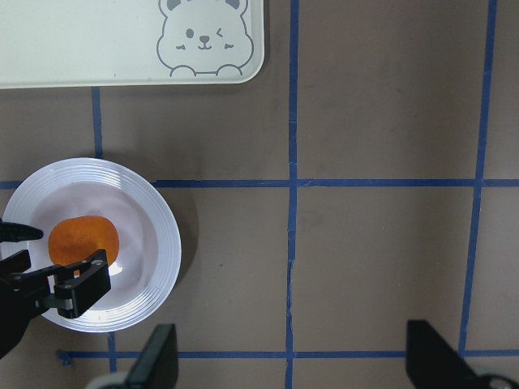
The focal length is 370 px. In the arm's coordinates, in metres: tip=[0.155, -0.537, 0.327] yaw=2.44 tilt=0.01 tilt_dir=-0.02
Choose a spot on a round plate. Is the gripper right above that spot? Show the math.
Round plate: at (78, 186)
Spot straight below the gripper: (273, 214)
Offset right in the image ≈ -0.240 m
Offset up in the image ≈ 0.041 m
Image right, in the arm's axes = (cos(yaw), sin(yaw)) = (cos(2.44), sin(2.44)) = (-0.764, 0.645)
Image up, in the arm's axes = (-sin(yaw), cos(yaw)) = (-0.645, -0.764)
Move = offset right * image right + offset up * image up = -0.240 * (-0.764, 0.645) + 0.041 * (-0.645, -0.764) = (0.157, -0.186) m
Target = tip + move = (0.155, -0.537) + (0.157, -0.186) = (0.312, -0.723) m
Distance to move = sqrt(0.157^2 + (-0.186)^2) = 0.243 m
Lined up (within 0.02 m)? 0.243 >= 0.02, so no
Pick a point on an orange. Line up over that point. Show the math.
Orange: at (75, 239)
Spot straight below the gripper: (273, 214)
Offset right in the image ≈ -0.232 m
Offset up in the image ≈ -0.018 m
Image right, in the arm's axes = (cos(yaw), sin(yaw)) = (cos(2.44), sin(2.44)) = (-0.764, 0.645)
Image up, in the arm's axes = (-sin(yaw), cos(yaw)) = (-0.645, -0.764)
Move = offset right * image right + offset up * image up = -0.232 * (-0.764, 0.645) + (-0.018) * (-0.645, -0.764) = (0.189, -0.136) m
Target = tip + move = (0.155, -0.537) + (0.189, -0.136) = (0.344, -0.673) m
Distance to move = sqrt(0.189^2 + (-0.136)^2) = 0.233 m
Lined up already (within 0.02 m)? 0.233 >= 0.02, so no
